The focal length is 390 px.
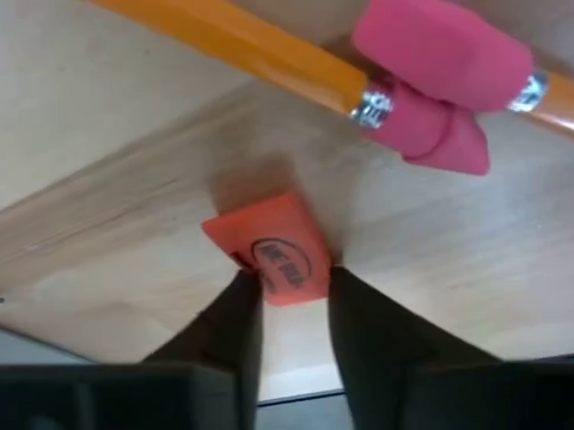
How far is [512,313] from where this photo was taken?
0.134 meters

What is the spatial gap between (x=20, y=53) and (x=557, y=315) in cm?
16.5

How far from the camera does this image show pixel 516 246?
3.85 inches

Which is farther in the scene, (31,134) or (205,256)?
(205,256)

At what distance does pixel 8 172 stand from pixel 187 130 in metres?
0.040

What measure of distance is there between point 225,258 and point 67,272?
0.150 ft

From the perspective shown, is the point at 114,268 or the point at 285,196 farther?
the point at 114,268

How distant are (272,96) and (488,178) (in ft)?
0.161

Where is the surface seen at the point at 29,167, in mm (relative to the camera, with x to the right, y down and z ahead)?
(-51, -9, 73)

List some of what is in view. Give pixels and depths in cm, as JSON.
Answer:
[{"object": "orange eraser", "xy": [269, 250], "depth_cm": 9.0}]

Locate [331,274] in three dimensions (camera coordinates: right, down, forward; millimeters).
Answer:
(11, 15, 101)

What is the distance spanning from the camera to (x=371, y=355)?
0.239 ft

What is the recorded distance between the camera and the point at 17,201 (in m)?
0.080

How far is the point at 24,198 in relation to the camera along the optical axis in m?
0.079

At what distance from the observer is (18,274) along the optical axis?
10.3 centimetres

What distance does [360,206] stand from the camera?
8.4cm

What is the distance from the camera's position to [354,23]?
0.174ft
